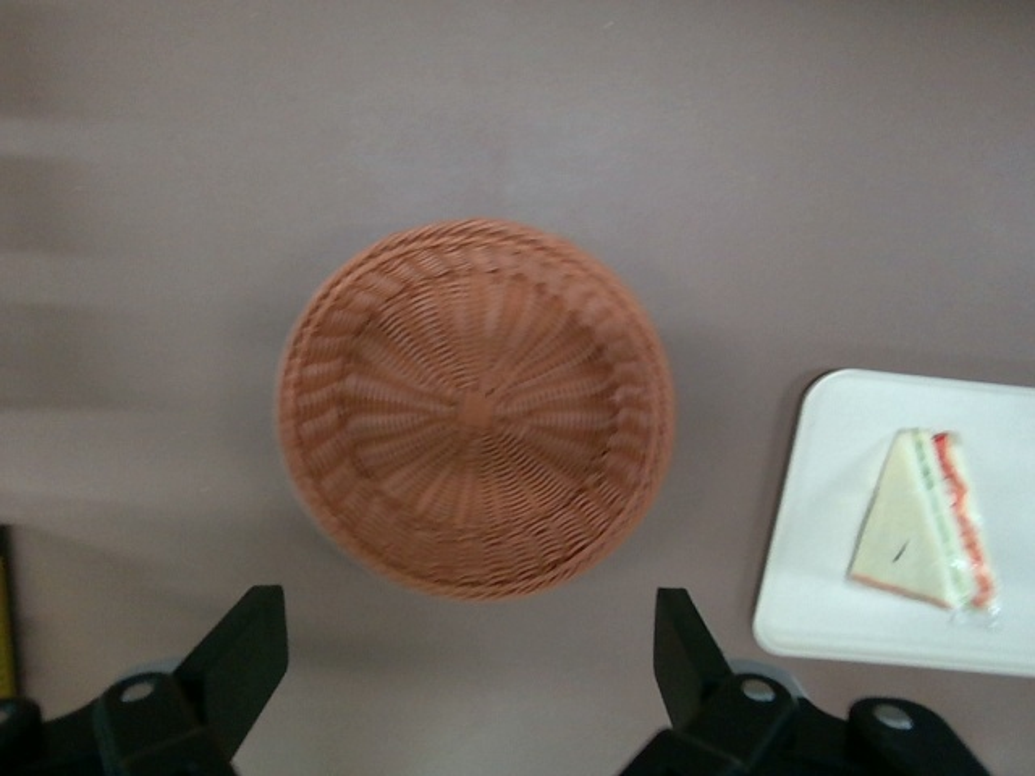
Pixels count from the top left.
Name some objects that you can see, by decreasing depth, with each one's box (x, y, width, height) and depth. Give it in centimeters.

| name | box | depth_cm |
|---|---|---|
| white tray | [754, 370, 281, 306] | 56.5 |
| brown wicker basket | [278, 220, 396, 378] | 50.3 |

